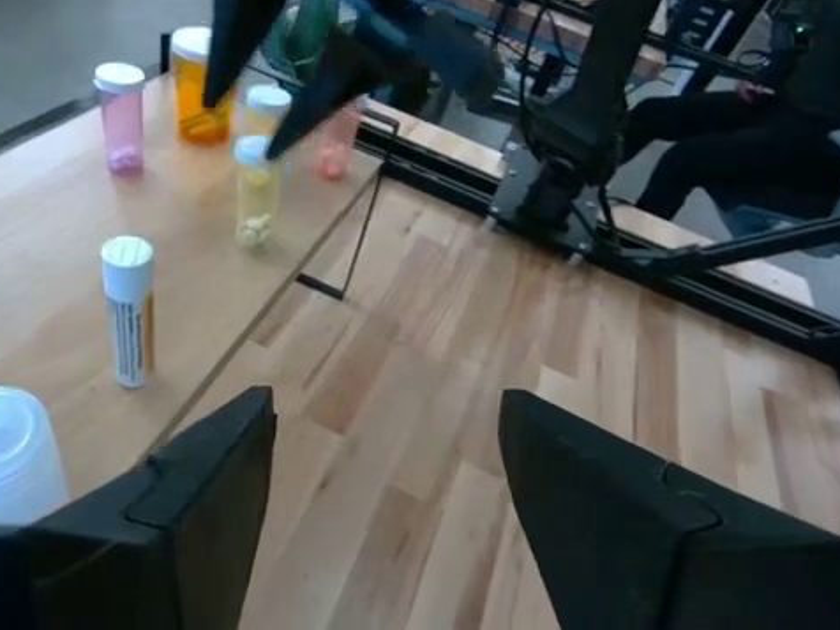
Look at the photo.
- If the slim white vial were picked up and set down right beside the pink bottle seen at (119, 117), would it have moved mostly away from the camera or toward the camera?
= away from the camera
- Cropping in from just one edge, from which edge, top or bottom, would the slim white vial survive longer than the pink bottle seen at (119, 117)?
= top
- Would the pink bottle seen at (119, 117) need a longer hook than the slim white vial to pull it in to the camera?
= yes
